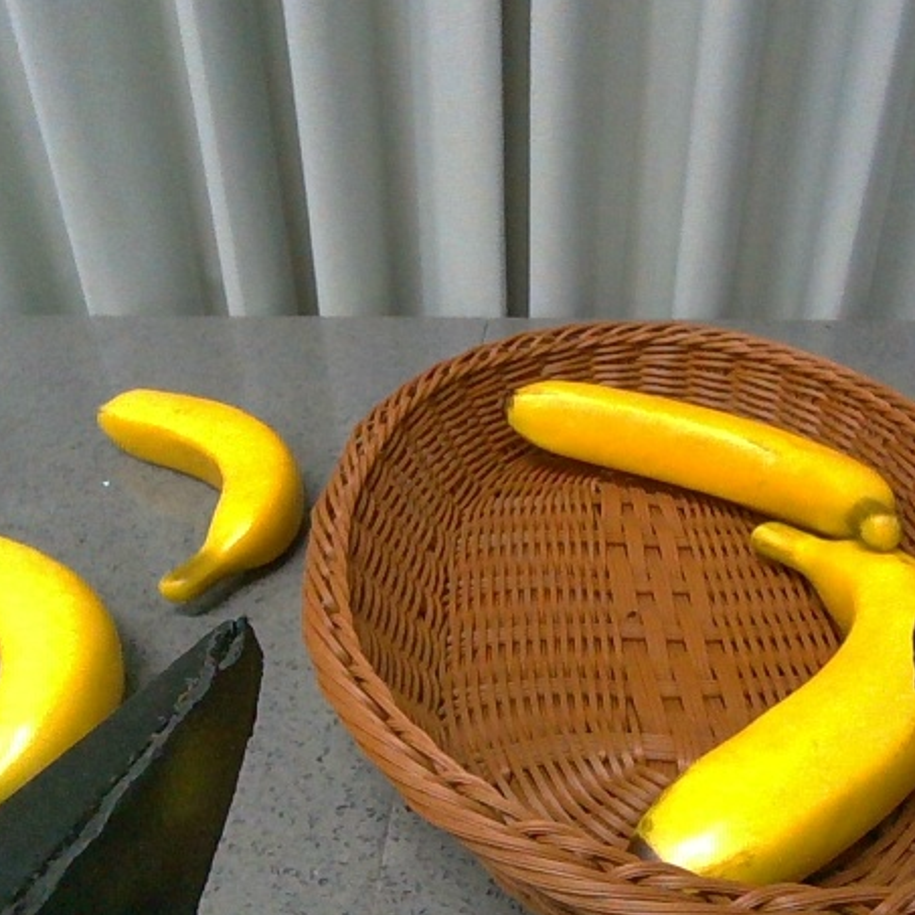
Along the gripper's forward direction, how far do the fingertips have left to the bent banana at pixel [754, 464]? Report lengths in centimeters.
23.3 cm.

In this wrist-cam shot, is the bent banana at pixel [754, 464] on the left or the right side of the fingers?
Right.

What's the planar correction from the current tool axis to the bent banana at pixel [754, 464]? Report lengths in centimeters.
10.5 cm right; 11.2 cm down.

